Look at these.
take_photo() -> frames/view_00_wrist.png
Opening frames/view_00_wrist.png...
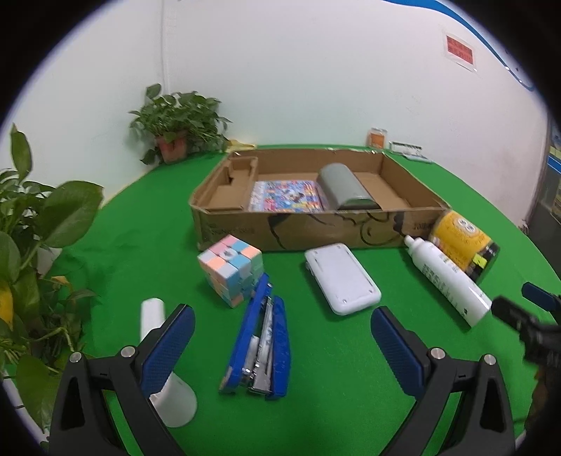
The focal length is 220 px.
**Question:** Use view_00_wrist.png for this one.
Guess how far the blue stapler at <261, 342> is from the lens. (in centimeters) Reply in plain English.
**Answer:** Maybe 19.4 cm.

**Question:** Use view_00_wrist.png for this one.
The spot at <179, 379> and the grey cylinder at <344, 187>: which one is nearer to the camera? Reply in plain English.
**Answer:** The spot at <179, 379>, I think.

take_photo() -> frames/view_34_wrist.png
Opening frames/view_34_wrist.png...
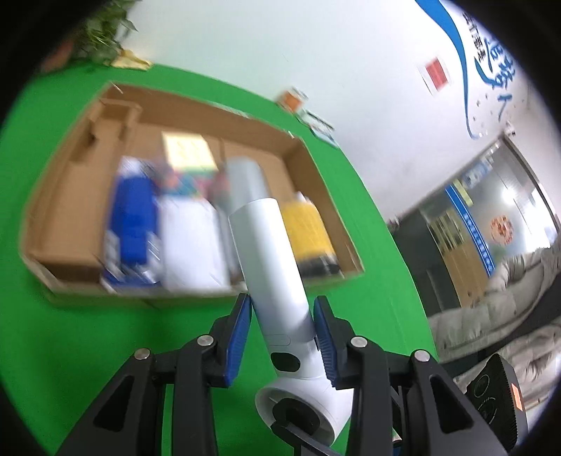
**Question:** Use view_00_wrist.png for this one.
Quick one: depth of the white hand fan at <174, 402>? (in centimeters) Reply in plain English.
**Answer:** About 13.3 cm.

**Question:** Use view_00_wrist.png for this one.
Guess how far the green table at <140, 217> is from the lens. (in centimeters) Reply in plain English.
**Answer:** Maybe 47.3 cm.

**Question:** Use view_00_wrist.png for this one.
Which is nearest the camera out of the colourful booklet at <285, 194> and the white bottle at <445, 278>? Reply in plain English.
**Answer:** That would be the white bottle.

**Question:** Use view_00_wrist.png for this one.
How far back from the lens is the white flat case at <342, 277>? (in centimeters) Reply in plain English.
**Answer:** It's 26.8 cm away.

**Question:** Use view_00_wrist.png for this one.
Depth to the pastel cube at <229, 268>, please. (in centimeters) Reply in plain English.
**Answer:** Depth: 24.3 cm.

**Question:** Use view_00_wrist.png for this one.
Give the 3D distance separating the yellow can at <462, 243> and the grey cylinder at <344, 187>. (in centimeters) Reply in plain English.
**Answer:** 20.8 cm or so.

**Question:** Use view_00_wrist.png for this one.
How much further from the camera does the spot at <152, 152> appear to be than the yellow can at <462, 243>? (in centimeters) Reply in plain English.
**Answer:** Approximately 62.3 cm.

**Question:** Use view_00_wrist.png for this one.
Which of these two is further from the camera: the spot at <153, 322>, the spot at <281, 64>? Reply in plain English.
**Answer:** The farther one is the spot at <281, 64>.

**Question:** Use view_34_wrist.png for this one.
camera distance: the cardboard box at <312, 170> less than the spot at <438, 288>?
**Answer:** Yes

